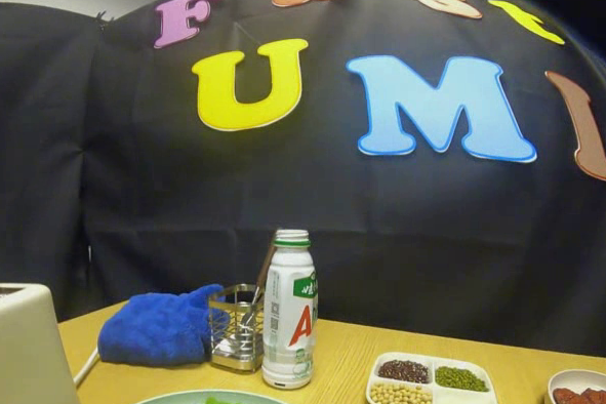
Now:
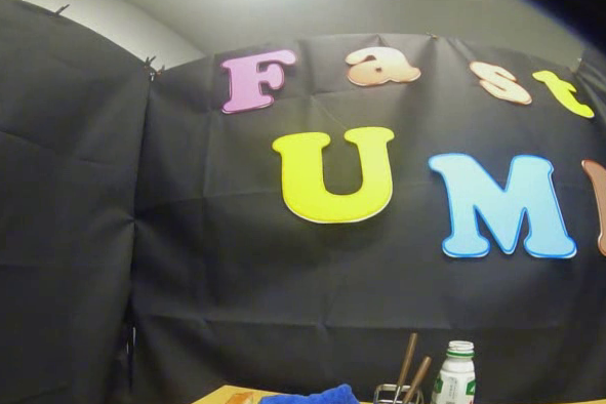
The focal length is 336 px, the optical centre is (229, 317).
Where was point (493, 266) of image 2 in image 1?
[421, 165]
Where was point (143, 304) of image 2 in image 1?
[90, 223]
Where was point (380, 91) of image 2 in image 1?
[303, 10]
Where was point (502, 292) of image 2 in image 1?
[433, 194]
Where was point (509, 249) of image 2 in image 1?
[441, 147]
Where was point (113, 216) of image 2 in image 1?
[63, 151]
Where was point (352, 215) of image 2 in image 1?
[260, 120]
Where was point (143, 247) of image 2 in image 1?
[89, 173]
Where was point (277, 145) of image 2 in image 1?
[195, 67]
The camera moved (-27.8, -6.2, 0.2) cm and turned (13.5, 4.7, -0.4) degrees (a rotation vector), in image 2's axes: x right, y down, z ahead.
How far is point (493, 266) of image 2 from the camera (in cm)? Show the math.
In image 1: (421, 165)
Lens distortion: too large to triangulate
Estimated depth: about 56.9 cm
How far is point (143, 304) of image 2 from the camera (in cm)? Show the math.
In image 1: (90, 223)
Lens distortion: too large to triangulate
Estimated depth: about 105.4 cm
